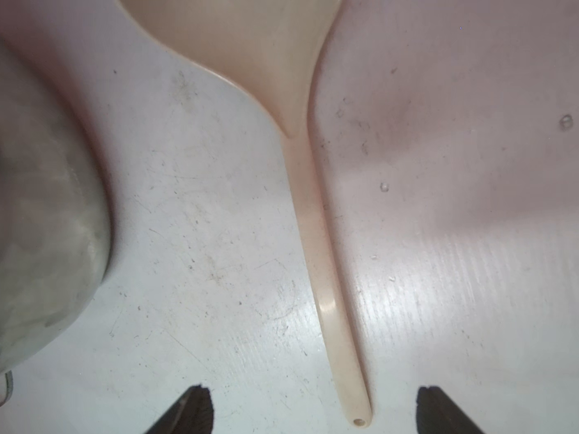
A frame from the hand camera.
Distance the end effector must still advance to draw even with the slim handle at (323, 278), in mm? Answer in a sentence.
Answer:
Depth-wise, along the approach, the slim handle at (323, 278) lies in front of the fingers by 81 millimeters.
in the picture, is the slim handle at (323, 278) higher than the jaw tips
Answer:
Yes.
